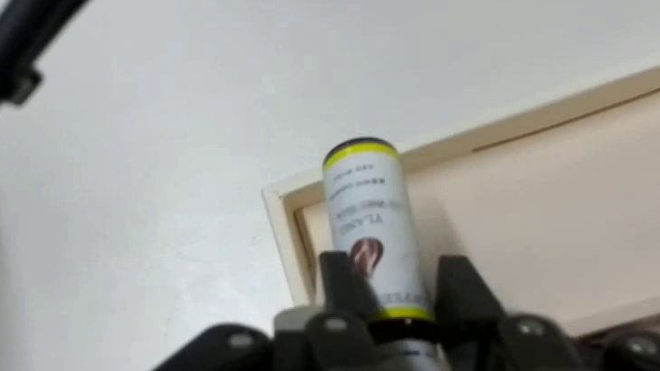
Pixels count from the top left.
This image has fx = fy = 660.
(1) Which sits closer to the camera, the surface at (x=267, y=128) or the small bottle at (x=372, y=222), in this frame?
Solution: It's the small bottle at (x=372, y=222).
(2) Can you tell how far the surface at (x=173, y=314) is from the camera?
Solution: 28.8 centimetres from the camera.
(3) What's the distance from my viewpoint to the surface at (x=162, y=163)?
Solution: About 31.0 centimetres from the camera.
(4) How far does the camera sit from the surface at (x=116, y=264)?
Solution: About 29.9 centimetres.
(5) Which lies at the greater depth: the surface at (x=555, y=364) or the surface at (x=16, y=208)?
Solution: My answer is the surface at (x=16, y=208).
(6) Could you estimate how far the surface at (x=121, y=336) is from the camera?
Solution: Somewhere near 28.9 centimetres.
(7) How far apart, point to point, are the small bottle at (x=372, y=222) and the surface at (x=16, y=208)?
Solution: I'd say 22.0 centimetres.
